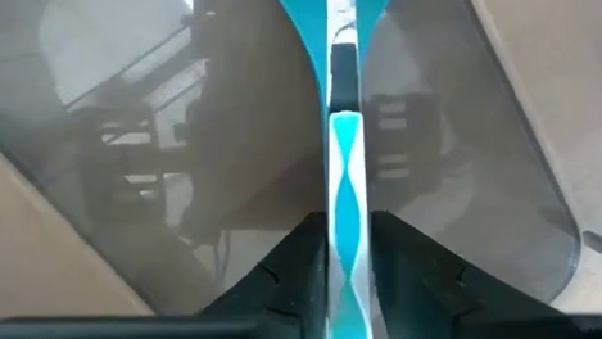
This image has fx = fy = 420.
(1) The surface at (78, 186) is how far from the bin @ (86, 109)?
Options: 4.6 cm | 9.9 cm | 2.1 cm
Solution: 2.1 cm
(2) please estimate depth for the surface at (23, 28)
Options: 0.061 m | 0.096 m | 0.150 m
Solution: 0.096 m
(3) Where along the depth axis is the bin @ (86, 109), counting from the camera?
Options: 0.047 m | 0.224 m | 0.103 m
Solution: 0.103 m
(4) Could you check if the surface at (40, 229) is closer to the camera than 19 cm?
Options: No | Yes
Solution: Yes
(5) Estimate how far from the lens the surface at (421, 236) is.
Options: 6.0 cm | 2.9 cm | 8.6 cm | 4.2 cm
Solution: 8.6 cm
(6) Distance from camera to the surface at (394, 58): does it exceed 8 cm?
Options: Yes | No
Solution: Yes
